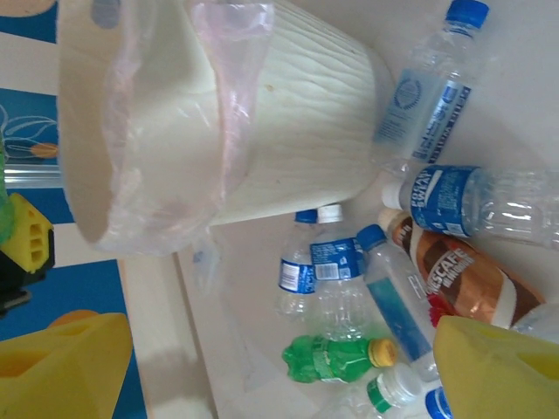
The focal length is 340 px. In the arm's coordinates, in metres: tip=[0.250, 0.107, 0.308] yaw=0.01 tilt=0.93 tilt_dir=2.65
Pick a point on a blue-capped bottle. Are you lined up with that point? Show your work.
Blue-capped bottle: at (433, 86)
Spot straight below the gripper: (552, 236)
Offset right in the image: about -0.079 m
Offset up in the image: about 0.128 m
Image right, in the arm's axes = (cos(yaw), sin(yaw)) = (cos(0.01), sin(0.01)) = (1.000, 0.010)
Image up, in the arm's axes = (-sin(yaw), cos(yaw)) = (-0.010, 1.000)
Move = offset right * image right + offset up * image up = -0.079 * (1.000, 0.010) + 0.128 * (-0.010, 1.000) = (-0.080, 0.127) m
Goal = tip + move = (0.250, 0.107) + (-0.080, 0.127) = (0.170, 0.234) m
Distance to move = sqrt((-0.080)^2 + 0.127^2) = 0.150 m
Lined up (within 0.02 m)? 0.150 >= 0.02, so no
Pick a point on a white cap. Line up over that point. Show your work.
White cap: at (330, 213)
Spot straight below the gripper: (552, 236)
Offset right in the image: about -0.210 m
Offset up in the image: about 0.007 m
Image right, in the arm's axes = (cos(yaw), sin(yaw)) = (cos(0.01), sin(0.01)) = (1.000, 0.010)
Image up, in the arm's axes = (-sin(yaw), cos(yaw)) = (-0.010, 1.000)
Move = offset right * image right + offset up * image up = -0.210 * (1.000, 0.010) + 0.007 * (-0.010, 1.000) = (-0.210, 0.005) m
Goal = tip + move = (0.250, 0.107) + (-0.210, 0.005) = (0.040, 0.112) m
Distance to move = sqrt((-0.210)^2 + 0.005^2) = 0.210 m
Lined up before moving (within 0.02 m)? 0.210 >= 0.02, so no
